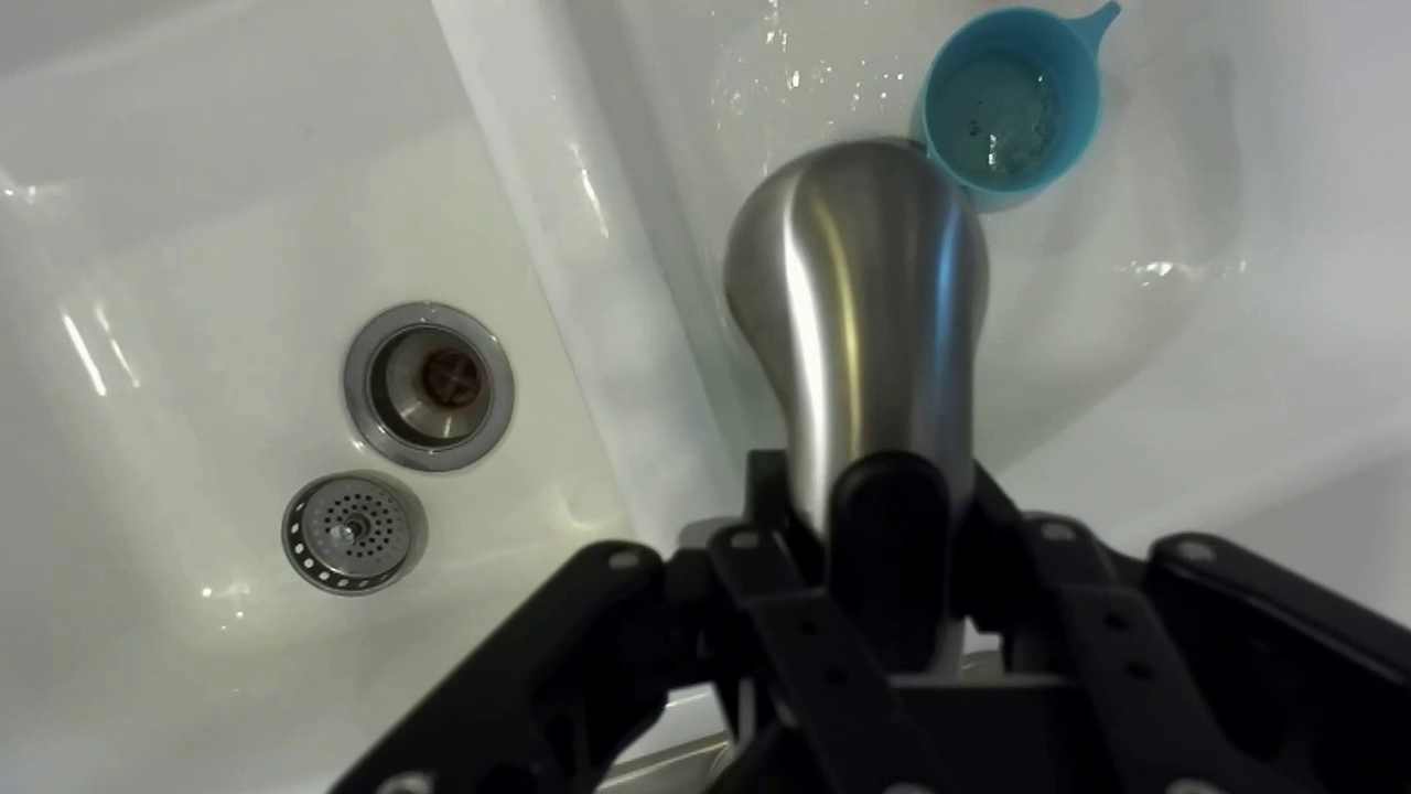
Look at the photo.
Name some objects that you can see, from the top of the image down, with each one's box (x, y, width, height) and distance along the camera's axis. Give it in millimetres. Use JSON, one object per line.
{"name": "blue plastic cup", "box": [919, 1, 202, 210], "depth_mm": 487}
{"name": "metal sink drain", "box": [344, 302, 171, 169], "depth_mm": 547}
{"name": "metal sink drain", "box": [281, 473, 142, 123], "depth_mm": 532}

